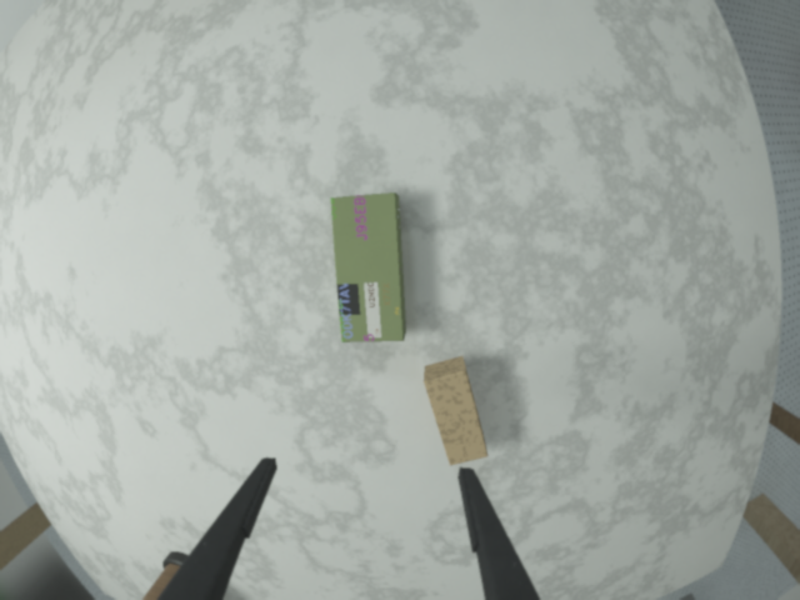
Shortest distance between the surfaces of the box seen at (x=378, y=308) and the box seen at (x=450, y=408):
2.9 cm
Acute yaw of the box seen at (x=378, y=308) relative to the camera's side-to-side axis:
87 deg
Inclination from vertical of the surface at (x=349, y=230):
90 deg
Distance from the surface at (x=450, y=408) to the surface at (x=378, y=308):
8.3 cm
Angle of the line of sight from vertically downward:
12 deg
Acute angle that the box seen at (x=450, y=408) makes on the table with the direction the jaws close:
71 deg
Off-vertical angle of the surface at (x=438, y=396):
90 deg
